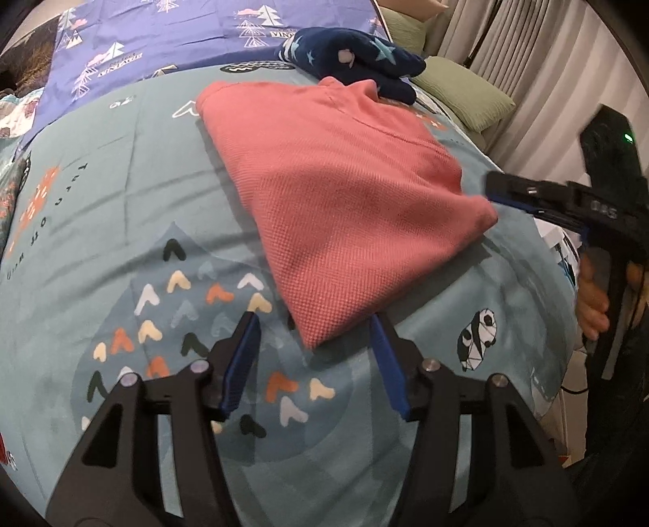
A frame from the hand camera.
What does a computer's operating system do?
It manages the computer's hardware and lets other programs run on it.

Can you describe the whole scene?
A folded coral-pink garment lies on a bed with a blue-green printed sheet, with a dark blue star-patterned cloth behind it and a purple printed fabric beyond. Two black gripper jaws with blue pads come in from the bottom, while a hand on the right holds another black device. Green cushions and pale curtains are in the background.

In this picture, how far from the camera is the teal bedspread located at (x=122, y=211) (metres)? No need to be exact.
0.14 m

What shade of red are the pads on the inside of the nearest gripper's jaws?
They're blue, not red.

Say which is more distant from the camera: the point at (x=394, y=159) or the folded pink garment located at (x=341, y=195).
the point at (x=394, y=159)

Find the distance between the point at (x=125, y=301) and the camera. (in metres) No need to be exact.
0.11 m

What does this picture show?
A black gripper with blue pads reaches over a bed where a folded coral-pink garment lies on a patterned blue-green sheet.

